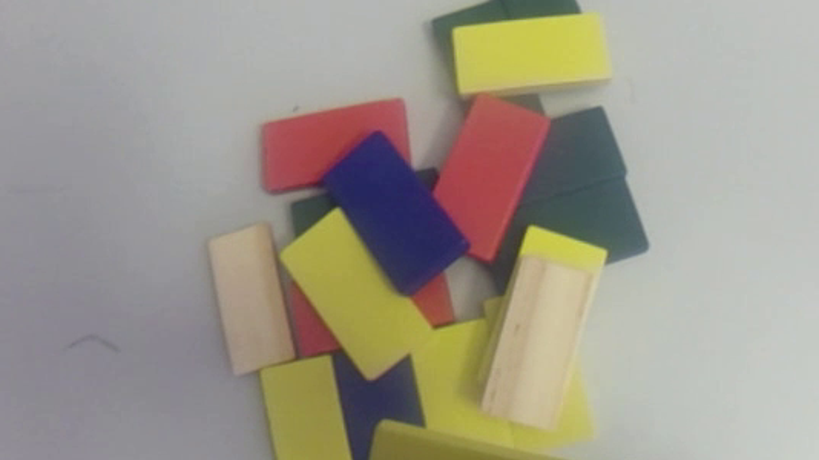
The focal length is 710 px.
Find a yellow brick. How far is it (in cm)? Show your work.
Position in the image: (529, 54)
Opposite edges: (456, 63), (607, 46)
Span in the image = √((607 - 456)² + (63 - 46)²) = 152 px
Physical span ≈ 4.2 cm
Depth = focal length × physical span / span in the image = 710 × 4.2 / 152 = 19.6 cm
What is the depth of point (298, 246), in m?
0.18
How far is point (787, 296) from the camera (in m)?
0.18
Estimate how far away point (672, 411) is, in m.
0.18
